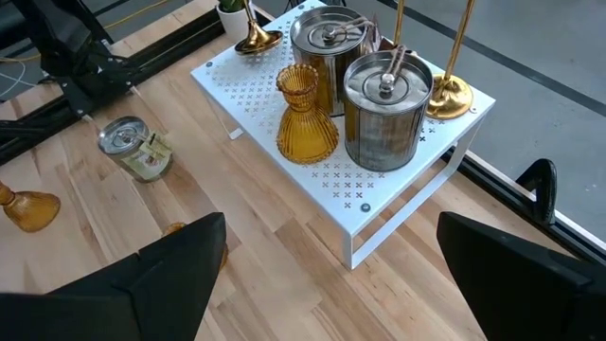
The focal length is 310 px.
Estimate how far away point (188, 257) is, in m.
0.079
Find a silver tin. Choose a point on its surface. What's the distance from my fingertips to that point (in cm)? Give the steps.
Where the fingertips would meet: at (337, 223), depth ~ 10.9 cm
Silver tin: at (383, 116), depth ~ 24.7 cm
Ahead = object depth - fingertip depth = 24.7 - 10.9 = 13.8 cm
Right of the fingertips ~ 5.1 cm
Down from the fingertips ~ -6.2 cm
Straight-line distance = sqrt(ahead**2 + right**2 + down**2) = sqrt(13.8**2 + 5.1**2 + (-6.2)**2) = 16.0 cm
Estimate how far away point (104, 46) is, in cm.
72.5
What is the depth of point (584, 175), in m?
1.298
